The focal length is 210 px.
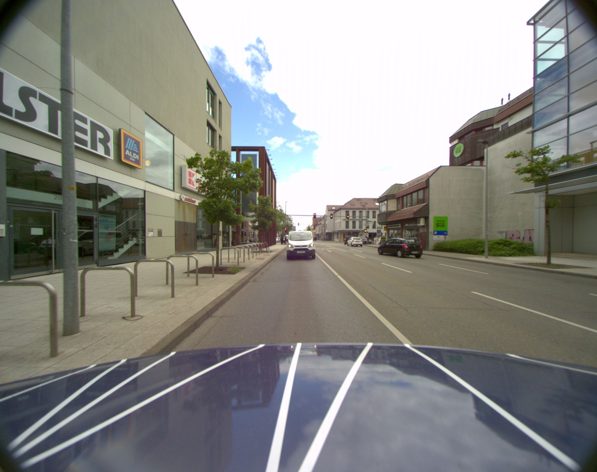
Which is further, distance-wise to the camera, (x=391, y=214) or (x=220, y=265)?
(x=391, y=214)

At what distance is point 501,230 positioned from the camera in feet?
67.1

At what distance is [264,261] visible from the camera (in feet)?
42.6

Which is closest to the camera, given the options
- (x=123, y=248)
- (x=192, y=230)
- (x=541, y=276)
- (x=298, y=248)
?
(x=541, y=276)

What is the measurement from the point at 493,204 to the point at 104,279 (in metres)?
29.4

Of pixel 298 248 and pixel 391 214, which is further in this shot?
pixel 391 214

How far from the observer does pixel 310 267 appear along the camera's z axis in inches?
414

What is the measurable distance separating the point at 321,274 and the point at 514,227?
71.5 feet

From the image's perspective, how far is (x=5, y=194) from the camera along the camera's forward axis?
6.19 metres

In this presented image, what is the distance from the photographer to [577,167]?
12223 mm

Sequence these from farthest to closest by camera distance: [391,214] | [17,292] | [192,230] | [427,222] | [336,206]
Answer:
[336,206] → [391,214] → [427,222] → [192,230] → [17,292]

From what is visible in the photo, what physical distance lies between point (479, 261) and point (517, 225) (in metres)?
10.7

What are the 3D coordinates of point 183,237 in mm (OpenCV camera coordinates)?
(-8197, -53, 14767)

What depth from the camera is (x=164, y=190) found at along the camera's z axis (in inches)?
499

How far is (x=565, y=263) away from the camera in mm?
10855

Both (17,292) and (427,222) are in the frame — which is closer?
(17,292)

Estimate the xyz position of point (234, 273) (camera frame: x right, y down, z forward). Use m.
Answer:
(-2.63, 1.41, 8.51)

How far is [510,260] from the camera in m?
12.5

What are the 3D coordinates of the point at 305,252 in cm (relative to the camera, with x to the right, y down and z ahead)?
(38, 92, 1375)

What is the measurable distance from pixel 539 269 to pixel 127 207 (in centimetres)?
2330

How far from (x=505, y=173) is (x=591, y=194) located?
7.74 m

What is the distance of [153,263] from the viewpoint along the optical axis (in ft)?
37.4

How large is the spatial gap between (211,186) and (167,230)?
6745 mm
